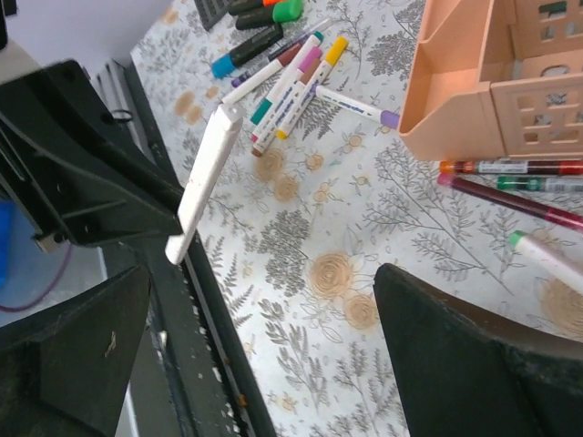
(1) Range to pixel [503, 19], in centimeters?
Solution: 26.6 cm
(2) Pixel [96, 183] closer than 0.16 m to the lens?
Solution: no
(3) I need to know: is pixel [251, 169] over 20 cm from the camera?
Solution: yes
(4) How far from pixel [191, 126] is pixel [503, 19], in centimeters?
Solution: 37.8 cm
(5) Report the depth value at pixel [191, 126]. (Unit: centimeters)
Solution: 52.7 cm
